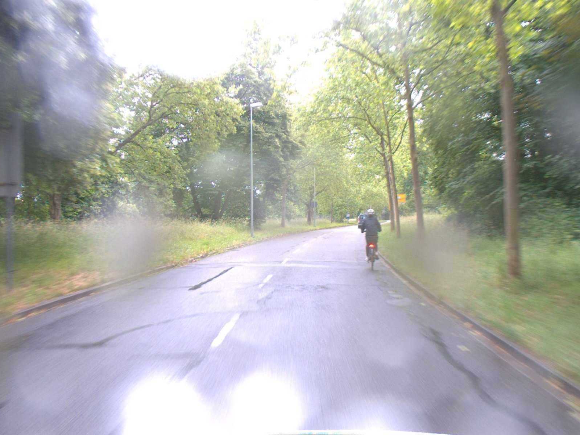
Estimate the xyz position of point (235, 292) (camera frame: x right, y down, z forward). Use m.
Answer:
(-1.15, 1.51, 12.40)

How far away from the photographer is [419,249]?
21.3m

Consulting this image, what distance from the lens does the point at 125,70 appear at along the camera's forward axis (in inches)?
577

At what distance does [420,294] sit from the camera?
40.2 feet

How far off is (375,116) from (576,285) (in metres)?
27.4

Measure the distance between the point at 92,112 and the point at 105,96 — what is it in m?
0.82

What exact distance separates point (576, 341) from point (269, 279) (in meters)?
9.09

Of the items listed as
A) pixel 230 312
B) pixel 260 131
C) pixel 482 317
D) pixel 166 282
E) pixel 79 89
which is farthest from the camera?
pixel 260 131

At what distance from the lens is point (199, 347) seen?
23.9 ft

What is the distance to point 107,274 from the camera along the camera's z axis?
50.1ft

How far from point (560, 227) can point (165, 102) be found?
22.2 meters

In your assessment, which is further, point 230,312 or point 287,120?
point 287,120

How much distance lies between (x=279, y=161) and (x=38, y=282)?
37764 millimetres

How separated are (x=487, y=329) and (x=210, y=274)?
1040 cm

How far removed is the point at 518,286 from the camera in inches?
402

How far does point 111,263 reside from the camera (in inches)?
693

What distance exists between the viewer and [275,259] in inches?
865

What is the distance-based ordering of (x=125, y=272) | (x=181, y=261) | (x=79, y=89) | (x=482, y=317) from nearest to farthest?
(x=482, y=317)
(x=79, y=89)
(x=125, y=272)
(x=181, y=261)

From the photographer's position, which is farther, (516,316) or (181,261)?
(181,261)

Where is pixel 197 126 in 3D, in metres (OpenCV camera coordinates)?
(-5.34, -4.99, 33.94)

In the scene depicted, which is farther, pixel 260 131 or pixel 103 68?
pixel 260 131

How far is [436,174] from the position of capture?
3361 cm

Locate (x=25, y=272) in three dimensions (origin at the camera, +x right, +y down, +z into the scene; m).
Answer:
(-6.29, 1.25, 14.24)
